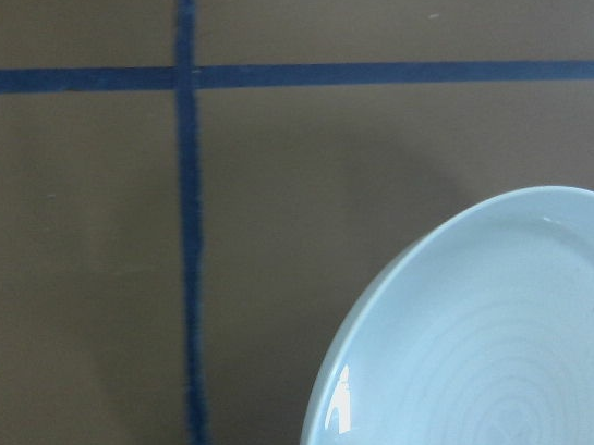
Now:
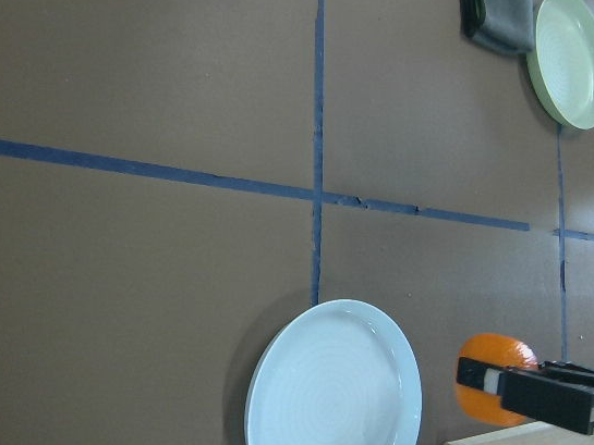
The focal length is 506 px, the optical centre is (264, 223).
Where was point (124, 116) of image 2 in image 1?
out of view
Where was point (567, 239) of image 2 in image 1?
out of view
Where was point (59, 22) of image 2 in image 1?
out of view
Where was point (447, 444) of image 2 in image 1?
out of view
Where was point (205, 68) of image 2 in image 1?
out of view
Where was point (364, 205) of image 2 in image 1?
out of view
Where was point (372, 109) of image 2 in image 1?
out of view
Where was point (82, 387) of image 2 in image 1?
out of view
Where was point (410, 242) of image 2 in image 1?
out of view
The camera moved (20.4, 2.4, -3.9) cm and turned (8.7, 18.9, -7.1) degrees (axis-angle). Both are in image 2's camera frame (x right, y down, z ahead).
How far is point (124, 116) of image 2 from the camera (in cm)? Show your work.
Match in image 1: out of view, so can't triangulate
Depth ≈ 36.4 cm
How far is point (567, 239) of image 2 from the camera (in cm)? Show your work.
Match in image 1: out of view, so can't triangulate
Depth ≈ 65.5 cm
